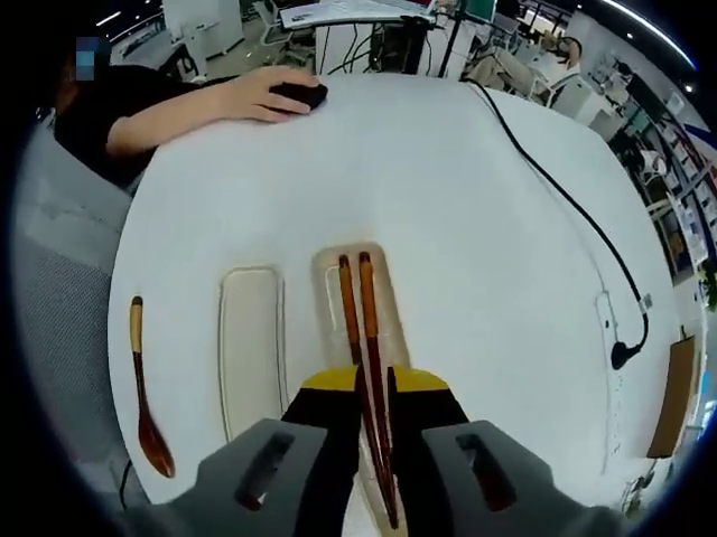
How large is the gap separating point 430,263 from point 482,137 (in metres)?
0.217

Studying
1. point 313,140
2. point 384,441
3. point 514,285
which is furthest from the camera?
point 313,140

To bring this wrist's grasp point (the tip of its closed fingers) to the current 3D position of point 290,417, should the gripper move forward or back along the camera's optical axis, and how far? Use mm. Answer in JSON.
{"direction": "back", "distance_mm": 65}

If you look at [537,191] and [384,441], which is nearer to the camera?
[384,441]

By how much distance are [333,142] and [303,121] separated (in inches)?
2.52

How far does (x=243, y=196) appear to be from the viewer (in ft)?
0.655

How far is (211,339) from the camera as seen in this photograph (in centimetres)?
14.7

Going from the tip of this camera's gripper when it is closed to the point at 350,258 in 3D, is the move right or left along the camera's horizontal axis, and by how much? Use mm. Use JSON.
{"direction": "left", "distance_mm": 27}

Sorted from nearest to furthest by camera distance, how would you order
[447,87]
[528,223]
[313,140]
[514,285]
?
[514,285]
[528,223]
[313,140]
[447,87]

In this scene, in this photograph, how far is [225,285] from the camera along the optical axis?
16.5 centimetres

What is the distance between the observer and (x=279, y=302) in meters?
0.164

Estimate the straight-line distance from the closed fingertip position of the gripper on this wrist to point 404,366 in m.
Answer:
0.034

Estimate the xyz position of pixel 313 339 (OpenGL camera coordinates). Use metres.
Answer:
(-0.040, -0.055, -0.156)

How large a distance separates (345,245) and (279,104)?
0.684ft

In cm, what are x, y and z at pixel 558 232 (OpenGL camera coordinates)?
(22.4, 3.4, -21.5)

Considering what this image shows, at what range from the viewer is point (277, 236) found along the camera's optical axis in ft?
0.608

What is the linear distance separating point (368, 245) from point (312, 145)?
136 mm

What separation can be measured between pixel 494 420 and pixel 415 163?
0.251m

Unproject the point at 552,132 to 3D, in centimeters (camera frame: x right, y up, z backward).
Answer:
(37.8, 26.7, -32.6)

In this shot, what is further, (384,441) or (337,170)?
(337,170)

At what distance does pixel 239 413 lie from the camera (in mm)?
127

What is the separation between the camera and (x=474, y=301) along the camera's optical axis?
17.6cm

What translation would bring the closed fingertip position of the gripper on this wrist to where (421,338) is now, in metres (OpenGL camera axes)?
(0.026, -0.001, -0.035)

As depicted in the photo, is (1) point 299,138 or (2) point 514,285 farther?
(1) point 299,138

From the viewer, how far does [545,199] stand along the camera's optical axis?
23.4 centimetres

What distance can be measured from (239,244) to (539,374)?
28.7 cm

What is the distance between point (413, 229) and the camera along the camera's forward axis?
0.647 ft
